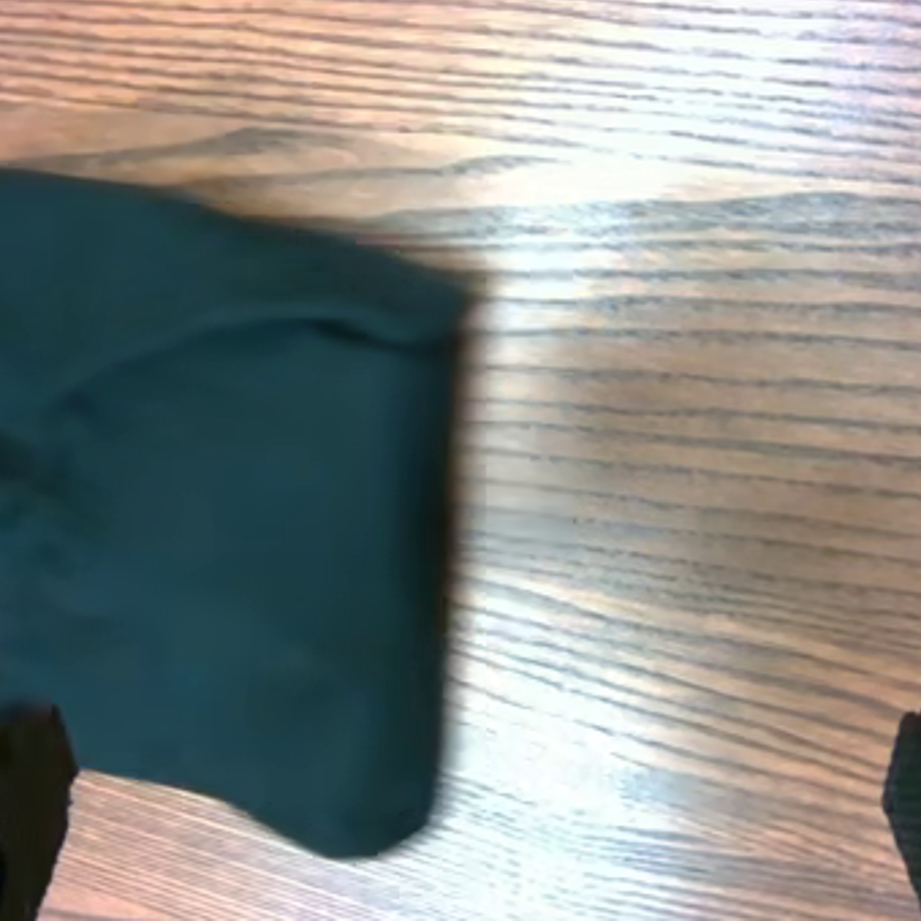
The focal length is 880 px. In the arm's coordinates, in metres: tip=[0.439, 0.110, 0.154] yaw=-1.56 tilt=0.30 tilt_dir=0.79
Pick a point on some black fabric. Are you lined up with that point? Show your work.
Black fabric: pixel (36, 430)
Spot straight below the gripper: (601, 431)
Offset right in the picture ≈ -0.185 m
Offset up in the picture ≈ -0.009 m
Picture right, in the arm's axes = (cos(yaw), sin(yaw)) = (cos(-1.56), sin(-1.56)) = (0.011, -1.000)
Picture up, in the arm's axes = (-sin(yaw), cos(yaw)) = (1.000, 0.011)
Move = offset right × picture right + offset up × picture up = -0.185 × (0.011, -1.000) + (-0.009) × (1.000, 0.011) = (-0.011, 0.185) m
Target = tip + move = (0.439, 0.110) + (-0.011, 0.185) = (0.428, 0.295) m
Distance to move = √((-0.011)² + 0.185²) = 0.185 m
Lined up (within 0.02 m)? 0.185 ≥ 0.02, so no
